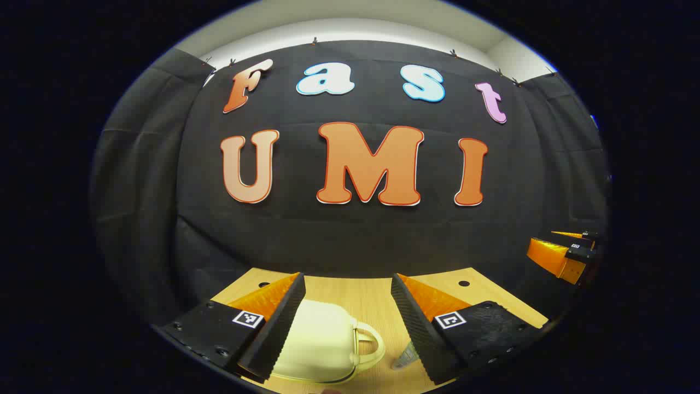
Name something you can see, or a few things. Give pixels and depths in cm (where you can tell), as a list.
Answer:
- small cream suitcase [323,342]
- wooden table [366,301]: 55.6 cm

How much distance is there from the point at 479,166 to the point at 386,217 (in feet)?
1.426

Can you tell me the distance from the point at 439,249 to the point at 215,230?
3.353 feet

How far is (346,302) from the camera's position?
1.789 feet

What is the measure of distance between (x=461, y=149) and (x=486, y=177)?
0.163m

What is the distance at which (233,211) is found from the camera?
0.648 m

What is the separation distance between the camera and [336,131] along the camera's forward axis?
55.5cm

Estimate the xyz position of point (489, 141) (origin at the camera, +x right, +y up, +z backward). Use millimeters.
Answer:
(565, 269, -496)

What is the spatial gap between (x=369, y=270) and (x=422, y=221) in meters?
0.317

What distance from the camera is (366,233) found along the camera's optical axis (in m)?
0.645

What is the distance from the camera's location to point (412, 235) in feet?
2.058

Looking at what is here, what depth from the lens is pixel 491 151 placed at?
1.650ft

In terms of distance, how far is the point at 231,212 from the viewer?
0.648 metres

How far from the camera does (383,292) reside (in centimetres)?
60.9

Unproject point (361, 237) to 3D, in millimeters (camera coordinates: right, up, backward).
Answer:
(47, -161, -648)
